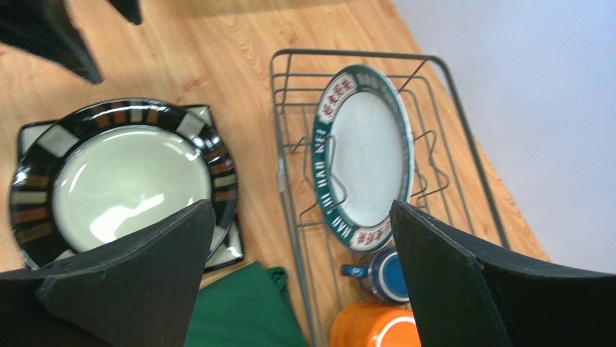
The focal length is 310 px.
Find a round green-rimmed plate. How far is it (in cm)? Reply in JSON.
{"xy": [362, 139], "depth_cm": 35.7}
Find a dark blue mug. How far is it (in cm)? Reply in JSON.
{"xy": [377, 270], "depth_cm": 33.3}
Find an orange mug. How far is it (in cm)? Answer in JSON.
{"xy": [371, 324], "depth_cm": 30.6}
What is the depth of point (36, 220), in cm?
30.8
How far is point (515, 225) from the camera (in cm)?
52.1
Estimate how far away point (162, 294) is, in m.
0.097
